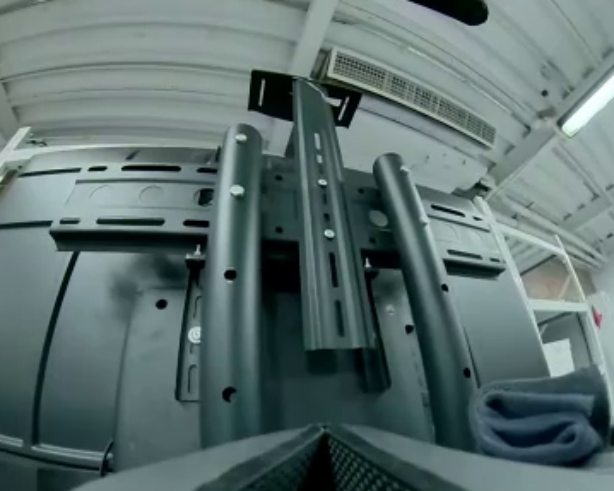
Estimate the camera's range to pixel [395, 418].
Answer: 9.4 in
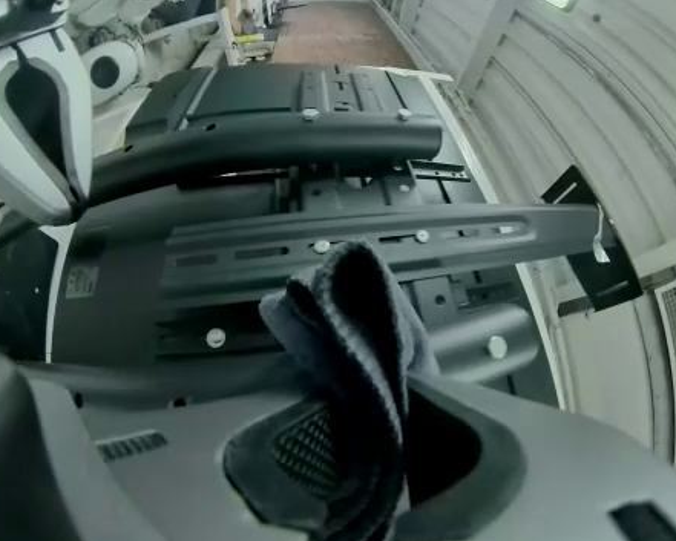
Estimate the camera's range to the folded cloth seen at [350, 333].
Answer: 3.0 in
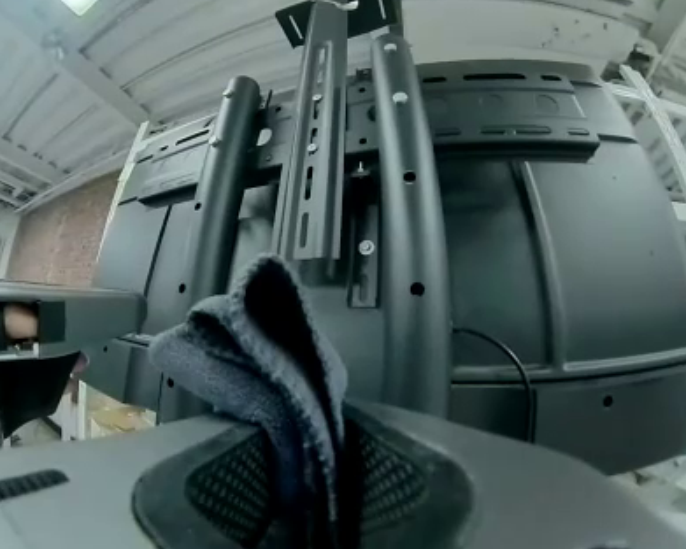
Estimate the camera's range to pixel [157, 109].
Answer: 67.7 in
